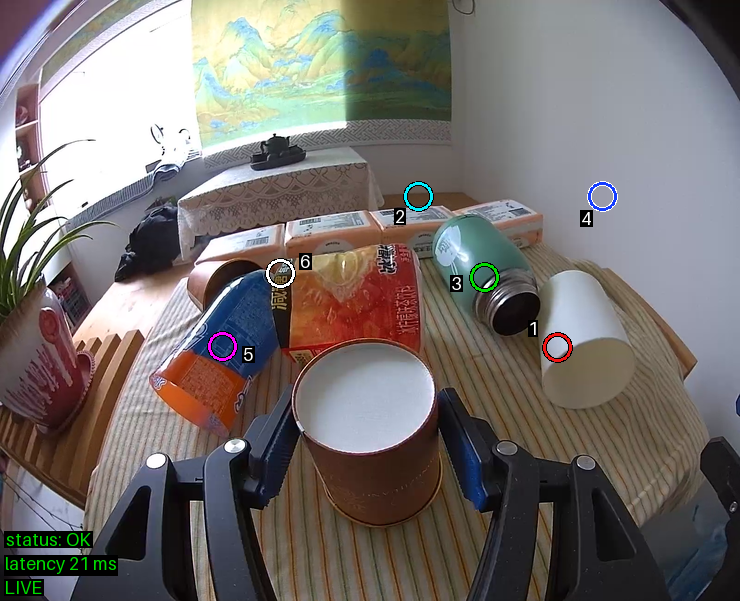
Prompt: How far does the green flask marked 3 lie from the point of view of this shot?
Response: 212 millimeters

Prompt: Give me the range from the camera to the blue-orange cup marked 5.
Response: 166 millimeters

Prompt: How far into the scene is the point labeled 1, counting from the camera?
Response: 159 millimeters

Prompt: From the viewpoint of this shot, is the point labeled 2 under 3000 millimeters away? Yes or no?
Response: yes

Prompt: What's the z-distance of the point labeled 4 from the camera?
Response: 648 millimeters

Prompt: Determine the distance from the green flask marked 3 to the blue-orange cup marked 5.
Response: 199 millimeters

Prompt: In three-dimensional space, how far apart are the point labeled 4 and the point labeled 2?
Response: 1136 millimeters

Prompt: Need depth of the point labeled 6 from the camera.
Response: 188 millimeters

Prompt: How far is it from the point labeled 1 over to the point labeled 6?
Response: 195 millimeters

